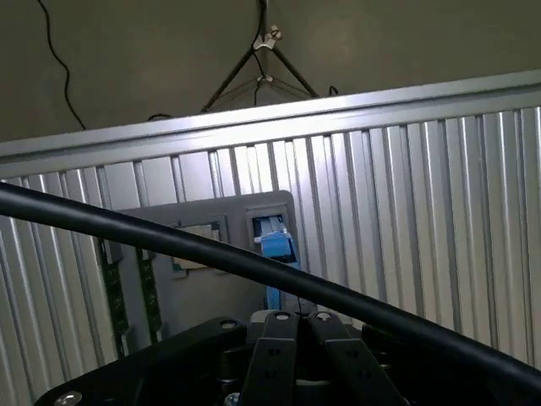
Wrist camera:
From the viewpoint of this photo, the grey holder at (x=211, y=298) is 0.350 metres away.
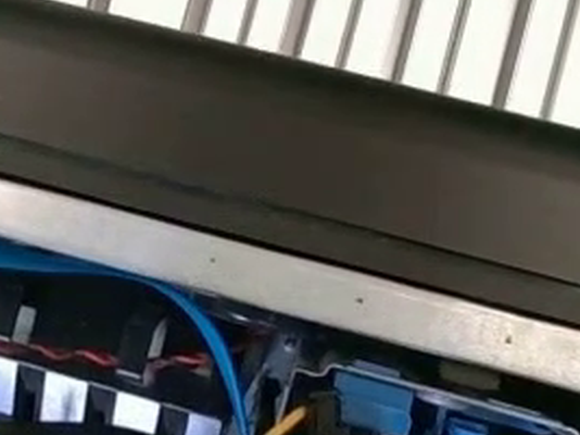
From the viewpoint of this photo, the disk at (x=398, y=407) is 0.168 metres away.
